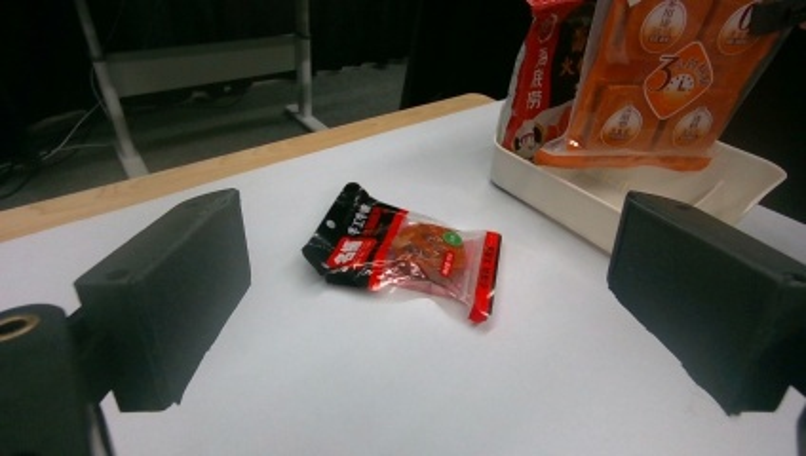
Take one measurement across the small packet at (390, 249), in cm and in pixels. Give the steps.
Actual span ≈ 15.0 cm
Endpoints: (321, 225), (493, 286)
Apparent span = √((493 − 321)² + (286 − 225)²) = 182 px
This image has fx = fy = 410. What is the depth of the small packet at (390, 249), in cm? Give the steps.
Depth = focal length × actual span ÷ apparent span = 410 × 15.0 ÷ 182 = 33.8 cm
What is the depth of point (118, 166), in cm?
153.9
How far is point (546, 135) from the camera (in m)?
0.43
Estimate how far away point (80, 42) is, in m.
1.56
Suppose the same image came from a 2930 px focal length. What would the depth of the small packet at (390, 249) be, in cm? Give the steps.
Depth = focal length × actual span ÷ apparent span = 2930 × 15.0 ÷ 182 = 241.5 cm
